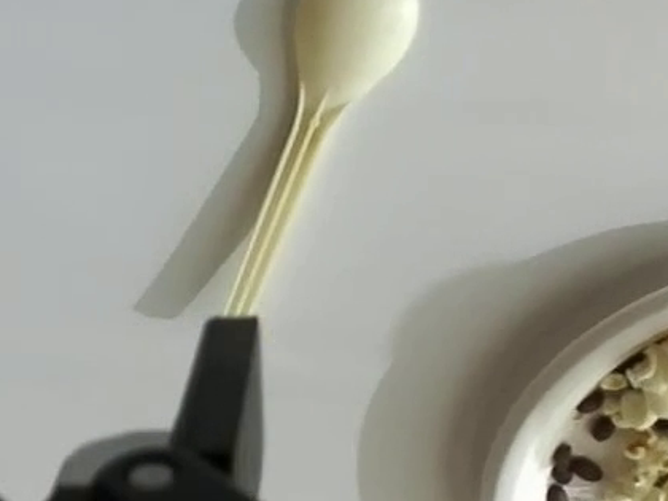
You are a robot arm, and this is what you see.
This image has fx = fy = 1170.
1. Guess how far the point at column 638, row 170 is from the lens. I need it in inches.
15.0
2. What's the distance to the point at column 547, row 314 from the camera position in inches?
16.3
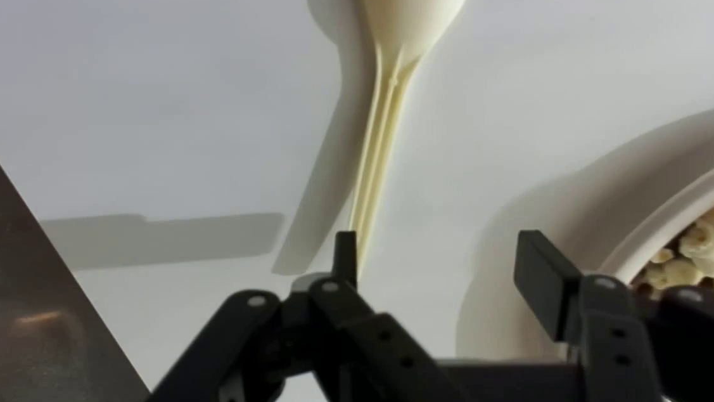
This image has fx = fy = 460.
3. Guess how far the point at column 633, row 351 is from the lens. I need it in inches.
3.5
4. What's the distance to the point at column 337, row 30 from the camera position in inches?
6.4
